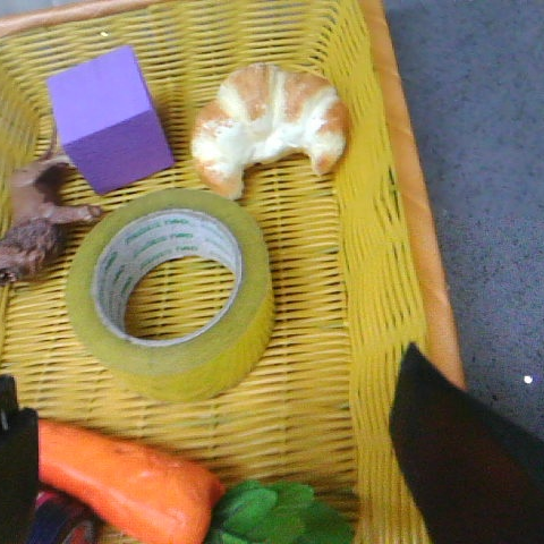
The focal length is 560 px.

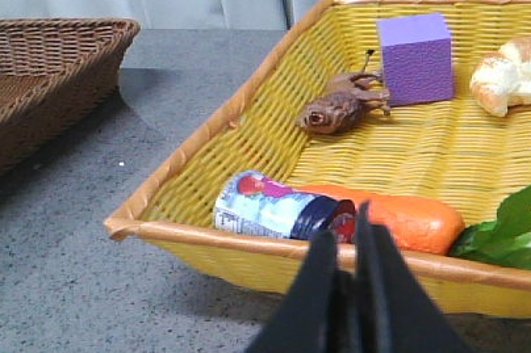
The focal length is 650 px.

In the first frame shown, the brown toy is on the left.
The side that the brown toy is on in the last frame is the right.
